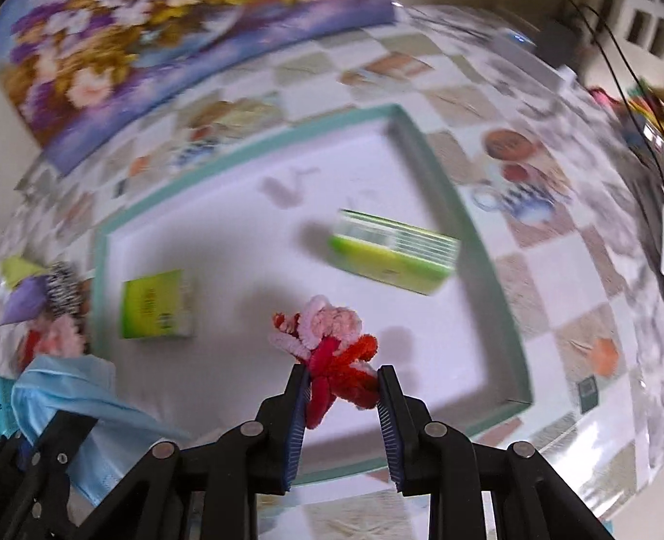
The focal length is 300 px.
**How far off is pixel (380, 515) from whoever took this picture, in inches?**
The camera is 5.5 in from pixel (380, 515).

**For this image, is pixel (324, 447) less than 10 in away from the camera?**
Yep

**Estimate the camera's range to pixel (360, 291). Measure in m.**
Close to 0.189 m.

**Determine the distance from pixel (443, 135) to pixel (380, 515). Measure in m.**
Close to 0.292 m.

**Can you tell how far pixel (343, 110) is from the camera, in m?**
Approximately 0.250 m.

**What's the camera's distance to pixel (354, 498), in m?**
It's 0.147 m away.

